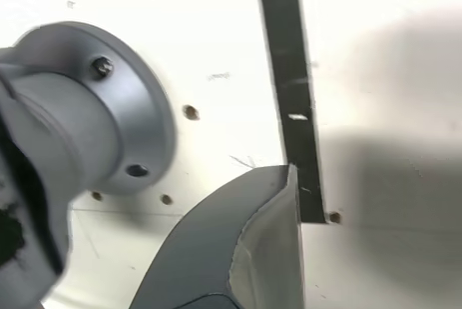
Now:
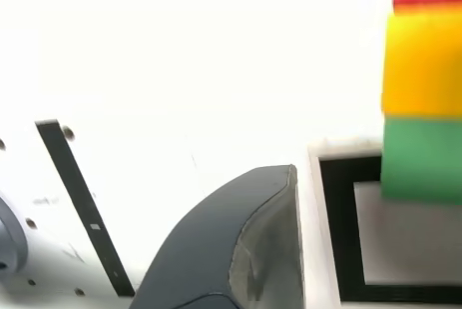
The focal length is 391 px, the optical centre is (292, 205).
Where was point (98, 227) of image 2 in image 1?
[303, 117]
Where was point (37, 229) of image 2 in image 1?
[199, 120]
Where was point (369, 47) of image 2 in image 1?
out of view
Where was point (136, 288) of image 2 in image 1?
[330, 210]
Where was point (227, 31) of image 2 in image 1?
out of view
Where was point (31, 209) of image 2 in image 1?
[198, 90]
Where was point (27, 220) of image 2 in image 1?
[185, 107]
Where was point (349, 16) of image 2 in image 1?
out of view
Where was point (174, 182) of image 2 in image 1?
out of view
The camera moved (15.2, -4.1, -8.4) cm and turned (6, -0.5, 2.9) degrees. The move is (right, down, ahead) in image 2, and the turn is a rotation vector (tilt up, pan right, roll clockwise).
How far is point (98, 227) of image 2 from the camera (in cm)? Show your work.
In image 1: (303, 117)
Lens distortion: small
Without the rotation = (303, 117) rotated by (-6, 0.5, -2.9) degrees = (303, 159)
Parallax in x = 303 - 98 = 205 px
Pixels from centre = 303 - 292 = 11 px
Depth = (focal length × move right - pixels from centre × move ahead) / parallax = (391 × 15.2 - 11 × (-8.4)) / 205 = (5943.2 - (-92.4)) / 205 = 6035.6 / 205 = 29.4 cm
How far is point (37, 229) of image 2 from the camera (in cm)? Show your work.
In image 1: (199, 120)
Lens distortion: small
Without the rotation = (199, 120) rotated by (-6, 0.5, -2.9) degrees = (201, 167)
Parallax in x = 201 - 37 = 164 px
Pixels from centre = 201 - 292 = -91 px
Depth = (focal length × move right - pixels from centre × move ahead) / parallax = (391 × 15.2 - (-91) × (-8.4)) / 164 = (5943.2 - 764.4) / 164 = 5178.8 / 164 = 31.6 cm
